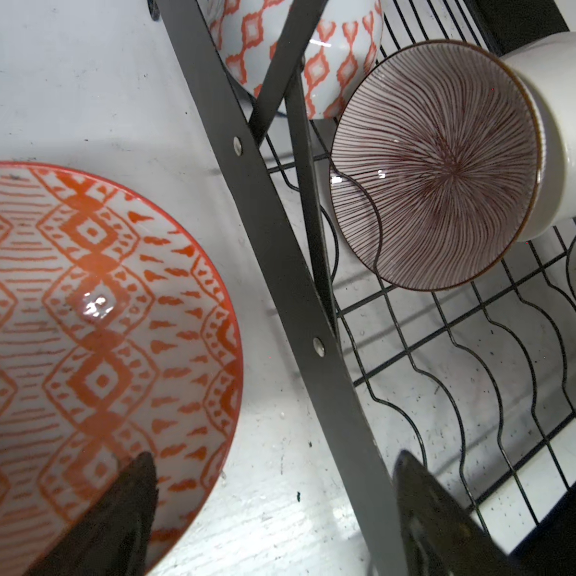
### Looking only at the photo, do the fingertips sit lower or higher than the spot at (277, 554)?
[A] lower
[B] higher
B

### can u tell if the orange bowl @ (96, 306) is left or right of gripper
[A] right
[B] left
B

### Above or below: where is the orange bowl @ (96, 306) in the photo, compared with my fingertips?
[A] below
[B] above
B

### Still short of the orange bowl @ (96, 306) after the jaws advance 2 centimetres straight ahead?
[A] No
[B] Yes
B

